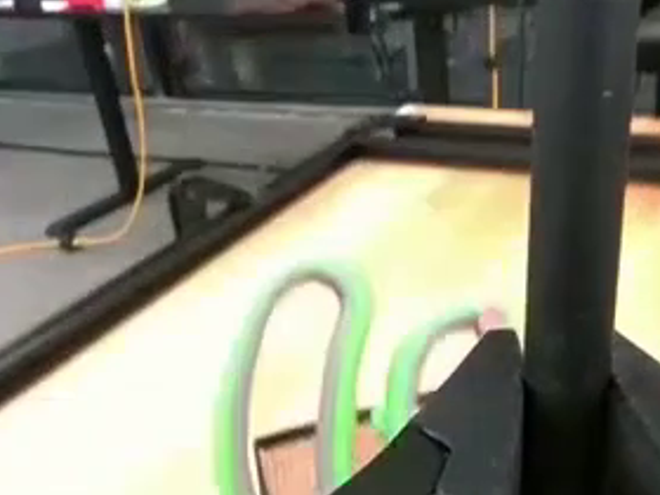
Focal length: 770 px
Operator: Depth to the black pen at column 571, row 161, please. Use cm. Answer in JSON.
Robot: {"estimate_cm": 7.4}
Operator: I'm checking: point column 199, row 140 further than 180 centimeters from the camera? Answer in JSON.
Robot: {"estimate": true}
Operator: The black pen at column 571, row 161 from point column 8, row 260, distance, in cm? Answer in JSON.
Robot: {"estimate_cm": 294.8}
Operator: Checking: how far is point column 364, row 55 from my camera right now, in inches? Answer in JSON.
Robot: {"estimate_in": 142.9}
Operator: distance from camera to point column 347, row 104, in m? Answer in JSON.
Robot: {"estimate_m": 3.763}
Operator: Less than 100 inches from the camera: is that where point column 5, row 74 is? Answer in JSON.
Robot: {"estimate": false}
